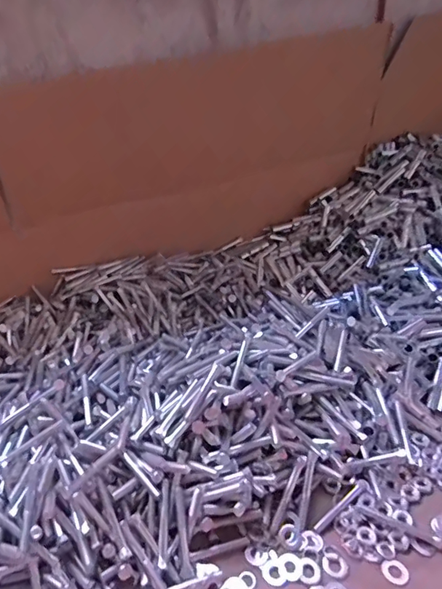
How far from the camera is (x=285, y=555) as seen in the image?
0.331m

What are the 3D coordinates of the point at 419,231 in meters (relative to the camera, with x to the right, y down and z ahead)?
(0.243, -0.081, 0.591)

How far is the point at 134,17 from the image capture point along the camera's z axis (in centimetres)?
44.4

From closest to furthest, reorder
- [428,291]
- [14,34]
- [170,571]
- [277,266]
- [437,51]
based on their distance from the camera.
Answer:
[170,571] < [14,34] < [428,291] < [277,266] < [437,51]

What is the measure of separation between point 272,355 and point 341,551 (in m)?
0.154

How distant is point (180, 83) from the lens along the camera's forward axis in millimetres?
510

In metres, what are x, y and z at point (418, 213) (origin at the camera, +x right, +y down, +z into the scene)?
(0.244, -0.104, 0.597)

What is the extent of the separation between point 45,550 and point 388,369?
13.39 inches

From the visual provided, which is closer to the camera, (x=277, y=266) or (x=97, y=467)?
(x=97, y=467)

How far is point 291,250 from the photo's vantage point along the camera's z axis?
606 millimetres

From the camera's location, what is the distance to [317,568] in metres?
0.327

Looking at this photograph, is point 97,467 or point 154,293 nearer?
point 97,467

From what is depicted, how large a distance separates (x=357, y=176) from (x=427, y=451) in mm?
386

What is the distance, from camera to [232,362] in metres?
0.406

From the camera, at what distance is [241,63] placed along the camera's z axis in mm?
520

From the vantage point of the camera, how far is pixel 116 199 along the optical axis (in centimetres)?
55.4

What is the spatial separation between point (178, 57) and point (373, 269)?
33.6 cm

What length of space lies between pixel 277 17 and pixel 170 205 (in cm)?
25.4

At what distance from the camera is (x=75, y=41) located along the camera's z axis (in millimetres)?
432

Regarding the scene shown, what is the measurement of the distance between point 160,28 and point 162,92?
6.8 cm

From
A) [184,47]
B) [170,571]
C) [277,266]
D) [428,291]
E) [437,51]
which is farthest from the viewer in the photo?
[437,51]

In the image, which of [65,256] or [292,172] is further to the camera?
[292,172]

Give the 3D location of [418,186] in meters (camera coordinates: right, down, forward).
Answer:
(0.249, -0.142, 0.607)
